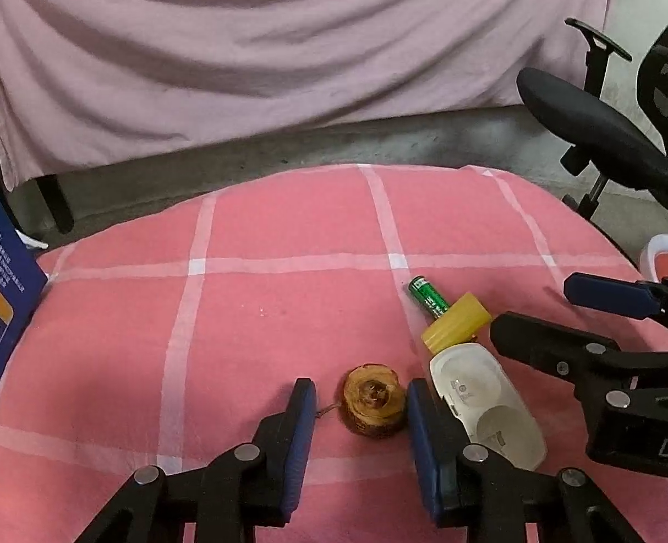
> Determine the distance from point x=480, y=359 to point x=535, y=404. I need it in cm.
Approx. 3.5 cm
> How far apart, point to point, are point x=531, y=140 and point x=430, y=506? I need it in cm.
Approx. 128.7 cm
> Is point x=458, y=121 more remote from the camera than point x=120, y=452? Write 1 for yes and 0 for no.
1
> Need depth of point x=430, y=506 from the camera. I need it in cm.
Approx. 6.3 cm
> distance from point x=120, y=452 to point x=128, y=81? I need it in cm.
Approx. 87.4 cm
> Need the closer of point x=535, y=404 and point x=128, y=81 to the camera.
Point x=535, y=404
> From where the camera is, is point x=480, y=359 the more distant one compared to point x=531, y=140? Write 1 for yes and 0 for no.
0
